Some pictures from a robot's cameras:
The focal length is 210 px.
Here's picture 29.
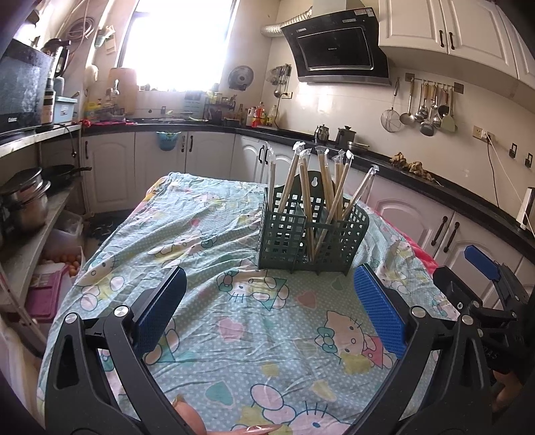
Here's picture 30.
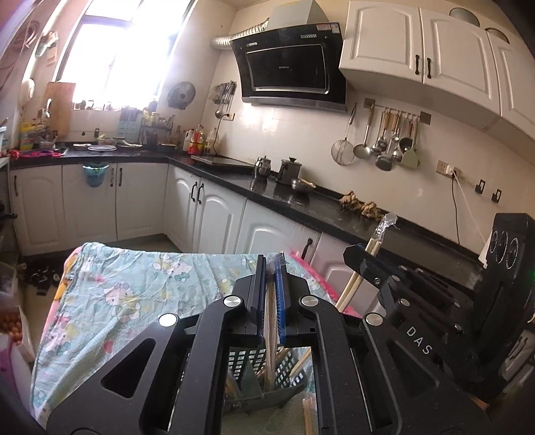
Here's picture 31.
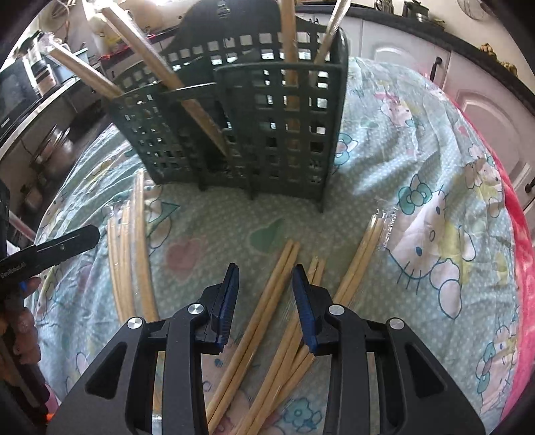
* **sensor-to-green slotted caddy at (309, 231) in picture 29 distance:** 0.3m
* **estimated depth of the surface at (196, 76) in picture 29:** 1.7m
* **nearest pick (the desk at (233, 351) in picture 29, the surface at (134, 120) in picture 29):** The desk at (233, 351) in picture 29
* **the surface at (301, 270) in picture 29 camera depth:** 0.3m
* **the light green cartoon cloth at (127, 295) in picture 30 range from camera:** 0.4m
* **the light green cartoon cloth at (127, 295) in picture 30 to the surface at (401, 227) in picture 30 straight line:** 1.2m
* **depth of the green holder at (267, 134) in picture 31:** 0.1m
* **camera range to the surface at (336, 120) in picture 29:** 1.5m
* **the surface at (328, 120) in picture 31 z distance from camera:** 0.1m
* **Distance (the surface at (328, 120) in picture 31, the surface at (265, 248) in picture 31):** 0.1m
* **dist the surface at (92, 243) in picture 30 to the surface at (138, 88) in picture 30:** 1.7m
